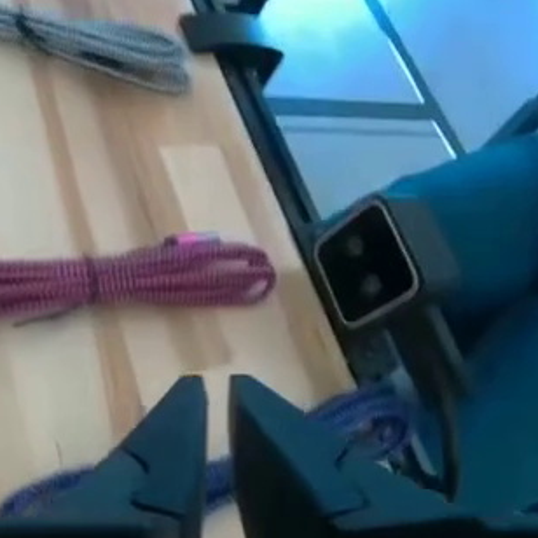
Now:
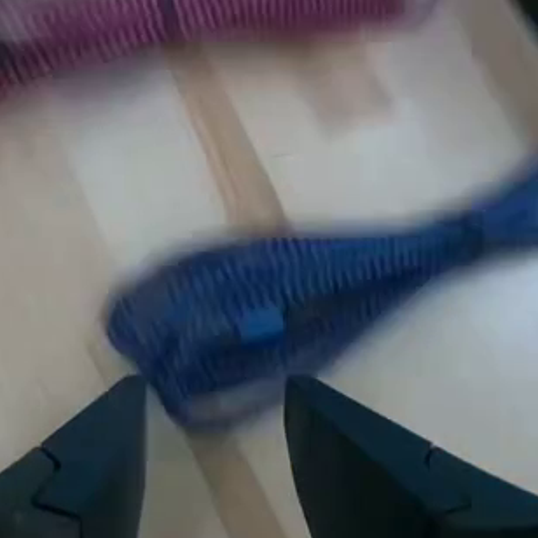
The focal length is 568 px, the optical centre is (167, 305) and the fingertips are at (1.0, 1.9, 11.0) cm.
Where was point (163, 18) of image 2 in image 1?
[89, 288]
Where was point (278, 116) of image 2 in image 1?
[155, 357]
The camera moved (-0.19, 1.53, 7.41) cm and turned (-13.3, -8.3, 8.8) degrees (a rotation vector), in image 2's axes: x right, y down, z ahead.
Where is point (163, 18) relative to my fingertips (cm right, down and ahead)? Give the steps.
Match in image 1: (89, 288)
Lens distortion: small
Without the rotation = (89, 288) rotated by (13.3, 8.3, -8.8) degrees = (159, 160)
Disparity in y = 160 − 18 = 142 px
Pixels from centre = 160 − 305 = -145 px
Depth = (focal length × move down − pixels from centre × move ahead) ÷ disparity = (568 × 1.53 − (-145) × 7.41) ÷ 142 = (869.04 − (-1074.45)) ÷ 142 = 1943.49 ÷ 142 = 13.7 cm
Right of the camera = (x − centre x) × depth ÷ focal length = (163 − 167) × 13.7 ÷ 568 = -0.1 cm
Down from the camera = (y − centre y) × depth ÷ focal length = (18 − 305) × 13.7 ÷ 568 = -6.9 cm
Offset = (right, down, depth) − fingertips = (-0.1, -6.9, 13.7) − (1.0, 1.9, 11.0) = (-1.1, -8.8, 2.7) cm
Between the fingers? no
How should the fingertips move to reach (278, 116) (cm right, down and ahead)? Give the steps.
Match in image 1: (155, 357)
Lens distortion: small
Without the rotation = (155, 357) rotated by (13.3, 8.3, -8.8) degrees = (236, 219)
Disparity in y = 219 − 116 = 103 px
Pixels from centre = 219 − 305 = -86 px
Depth = (focal length × move down − pixels from centre × move ahead) ÷ disparity = (568 × 1.53 − (-86) × 7.41) ÷ 103 = (869.04 − (-637.26)) ÷ 103 = 1506.3 ÷ 103 = 14.6 cm
Right of the camera = (x − centre x) × depth ÷ focal length = (278 − 167) × 14.6 ÷ 568 = 2.9 cm
Down from the camera = (y − centre y) × depth ÷ focal length = (116 − 305) × 14.6 ÷ 568 = -4.9 cm
Offset = (right, down, depth) − fingertips = (2.9, -4.9, 14.6) − (1.0, 1.9, 11.0) = (1.9, -6.8, 3.6) cm
Between the fingers? no
